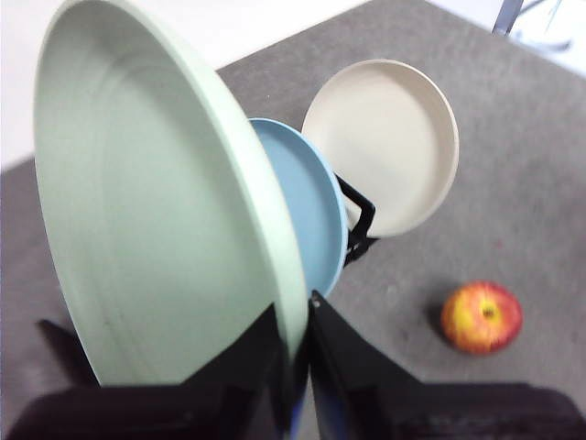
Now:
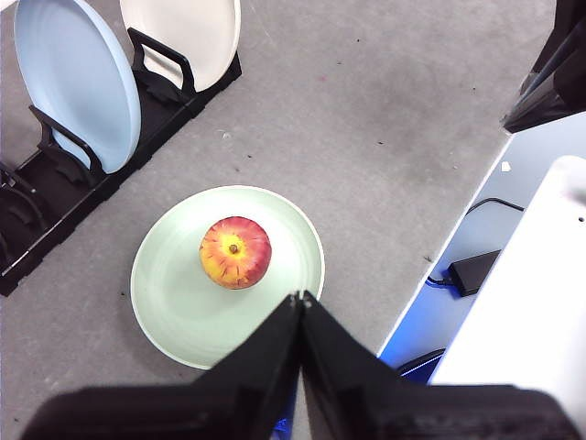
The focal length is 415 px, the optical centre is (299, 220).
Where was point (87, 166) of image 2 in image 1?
hidden
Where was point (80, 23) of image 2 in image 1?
[294, 162]
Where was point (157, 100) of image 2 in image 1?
hidden
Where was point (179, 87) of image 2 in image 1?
[349, 226]
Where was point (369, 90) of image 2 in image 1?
[553, 269]
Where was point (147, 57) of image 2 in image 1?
hidden
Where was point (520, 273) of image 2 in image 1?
out of view
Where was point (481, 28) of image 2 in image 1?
out of view
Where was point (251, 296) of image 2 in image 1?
out of view
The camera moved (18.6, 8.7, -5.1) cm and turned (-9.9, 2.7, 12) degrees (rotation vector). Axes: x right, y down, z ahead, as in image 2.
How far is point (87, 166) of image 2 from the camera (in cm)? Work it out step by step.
Match in image 1: hidden, so can't triangulate
Depth by eye ≈ 50.6 cm
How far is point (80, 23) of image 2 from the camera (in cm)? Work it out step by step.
Match in image 1: (294, 162)
Lens distortion: small
Corrected for the turn = (294, 162) rotated by (9.9, -2.7, -12) degrees = (254, 91)
Disparity in x = 254 - 80 = 174 px
Pixels from centre = 254 - 299 = -45 px
Depth = (focal length × move right - pixels from centre × move ahead) / disparity = (415 × 18.6 - (-45) × (-5.1)) / 174 = (7719 - 229.5) / 174 = 7489.5 / 174 = 43.0 cm
